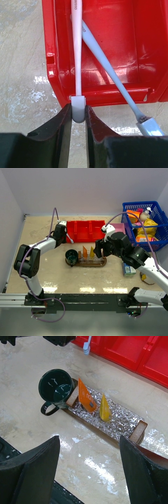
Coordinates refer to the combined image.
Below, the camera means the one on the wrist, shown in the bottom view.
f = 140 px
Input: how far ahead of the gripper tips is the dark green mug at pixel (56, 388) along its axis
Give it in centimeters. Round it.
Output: 26 cm
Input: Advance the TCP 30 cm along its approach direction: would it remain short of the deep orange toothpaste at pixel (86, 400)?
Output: No
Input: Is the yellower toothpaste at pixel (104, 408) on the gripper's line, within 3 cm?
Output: No
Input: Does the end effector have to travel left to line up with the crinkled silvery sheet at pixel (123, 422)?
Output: No
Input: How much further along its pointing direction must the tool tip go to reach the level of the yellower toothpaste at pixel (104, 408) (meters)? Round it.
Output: 0.10 m
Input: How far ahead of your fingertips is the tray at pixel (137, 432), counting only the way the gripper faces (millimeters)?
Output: 93 mm
